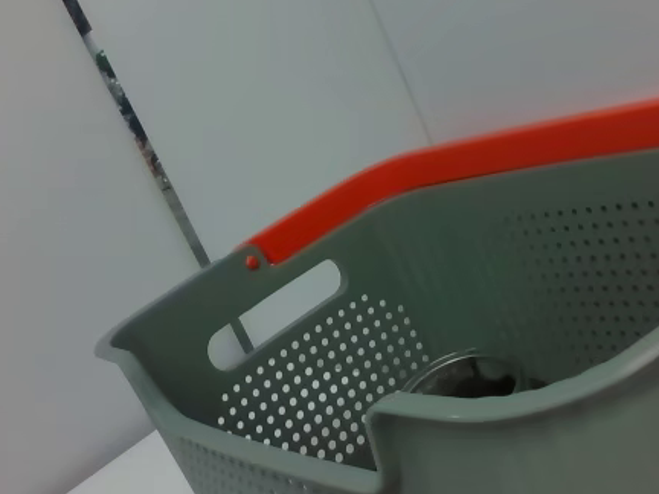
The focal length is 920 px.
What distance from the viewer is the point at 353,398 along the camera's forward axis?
0.633m

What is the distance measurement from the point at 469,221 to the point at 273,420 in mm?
182

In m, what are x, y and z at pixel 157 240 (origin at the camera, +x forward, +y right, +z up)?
(0.965, -0.180, 0.007)

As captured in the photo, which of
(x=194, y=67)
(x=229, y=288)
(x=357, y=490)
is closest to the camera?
(x=357, y=490)

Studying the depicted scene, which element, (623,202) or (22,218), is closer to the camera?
(623,202)

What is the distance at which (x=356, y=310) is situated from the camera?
0.638 meters

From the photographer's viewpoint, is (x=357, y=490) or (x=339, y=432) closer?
(x=357, y=490)

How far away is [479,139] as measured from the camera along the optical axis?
1.895ft

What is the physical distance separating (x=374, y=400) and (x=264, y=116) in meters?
0.273

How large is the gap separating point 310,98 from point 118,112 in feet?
0.978

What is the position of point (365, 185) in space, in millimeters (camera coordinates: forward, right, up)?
(635, 25, 43)

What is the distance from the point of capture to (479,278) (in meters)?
0.626

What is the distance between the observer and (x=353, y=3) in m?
0.634

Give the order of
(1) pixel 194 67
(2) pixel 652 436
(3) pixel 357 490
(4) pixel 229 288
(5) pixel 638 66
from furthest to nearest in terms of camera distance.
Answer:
1. (1) pixel 194 67
2. (4) pixel 229 288
3. (5) pixel 638 66
4. (3) pixel 357 490
5. (2) pixel 652 436

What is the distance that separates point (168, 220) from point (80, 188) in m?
0.099

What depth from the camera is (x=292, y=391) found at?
2.005 ft

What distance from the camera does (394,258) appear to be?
64.5cm

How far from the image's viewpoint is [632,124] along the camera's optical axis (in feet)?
1.598

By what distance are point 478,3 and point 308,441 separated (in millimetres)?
298

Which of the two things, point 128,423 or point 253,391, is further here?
point 128,423

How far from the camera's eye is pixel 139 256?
95.5 cm

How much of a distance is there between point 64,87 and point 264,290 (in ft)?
1.388

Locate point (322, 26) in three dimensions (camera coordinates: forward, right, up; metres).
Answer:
(0.670, -0.005, 0.160)
